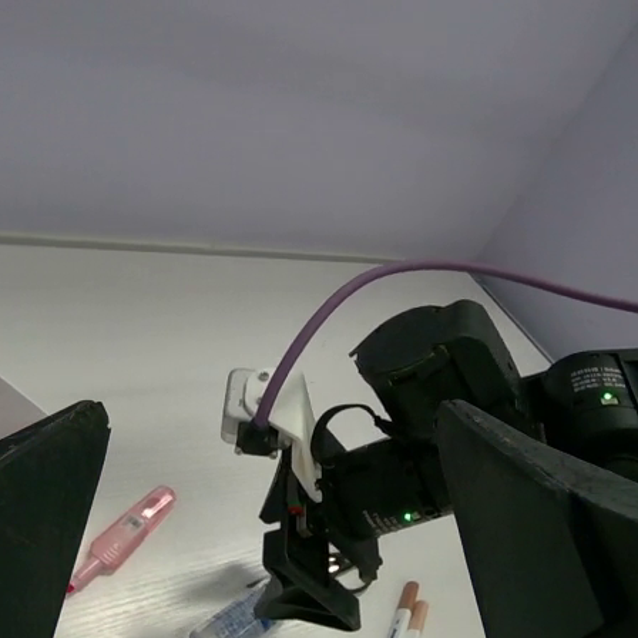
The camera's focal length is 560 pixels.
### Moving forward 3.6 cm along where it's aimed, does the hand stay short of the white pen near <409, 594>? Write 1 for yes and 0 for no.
1

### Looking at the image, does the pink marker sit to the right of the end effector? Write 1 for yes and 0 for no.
0

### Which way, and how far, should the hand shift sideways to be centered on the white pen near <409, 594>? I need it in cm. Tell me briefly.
11.0 cm to the right or so.

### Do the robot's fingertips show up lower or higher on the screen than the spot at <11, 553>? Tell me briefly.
The robot's fingertips are higher in the frame.

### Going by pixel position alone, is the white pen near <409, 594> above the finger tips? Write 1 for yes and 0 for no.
0.

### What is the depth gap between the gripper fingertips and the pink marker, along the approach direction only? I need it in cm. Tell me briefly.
Roughly 6.4 cm ahead of the tips.

